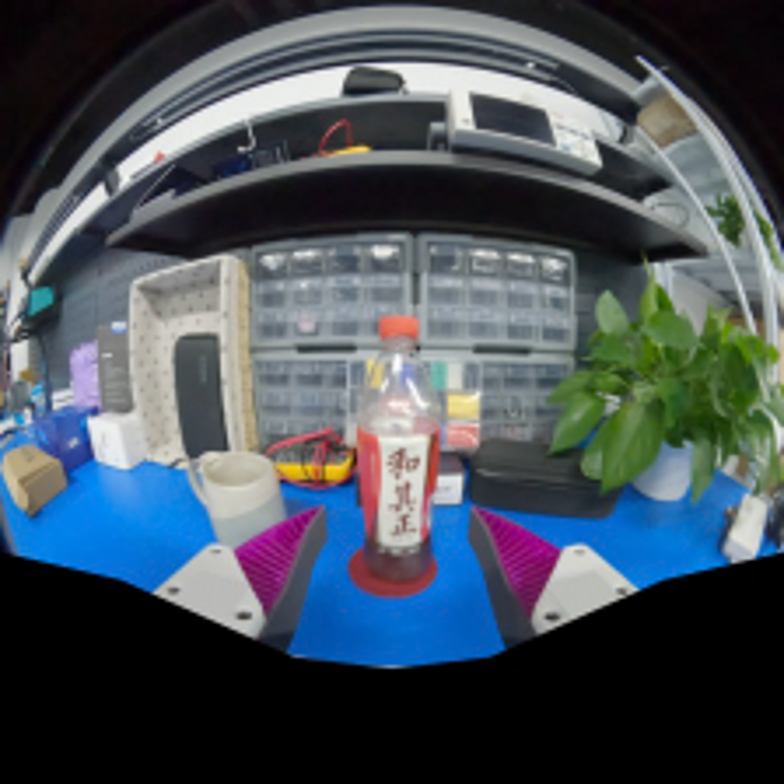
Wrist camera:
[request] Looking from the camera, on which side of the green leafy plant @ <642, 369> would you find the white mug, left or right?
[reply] Left.
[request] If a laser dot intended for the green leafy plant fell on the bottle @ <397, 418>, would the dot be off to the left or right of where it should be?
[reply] Left.
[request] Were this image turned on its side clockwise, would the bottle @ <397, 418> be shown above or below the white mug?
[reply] Below.
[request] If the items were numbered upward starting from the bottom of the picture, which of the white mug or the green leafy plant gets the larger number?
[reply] The green leafy plant.
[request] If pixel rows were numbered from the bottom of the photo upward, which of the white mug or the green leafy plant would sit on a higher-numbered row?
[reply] The green leafy plant.
